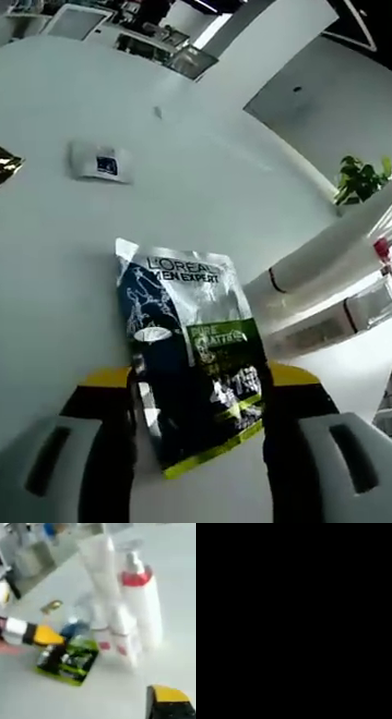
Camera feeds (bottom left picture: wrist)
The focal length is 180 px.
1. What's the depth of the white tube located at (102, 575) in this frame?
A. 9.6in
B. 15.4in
A.
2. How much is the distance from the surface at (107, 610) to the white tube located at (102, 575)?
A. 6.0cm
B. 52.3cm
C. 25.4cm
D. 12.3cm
A.
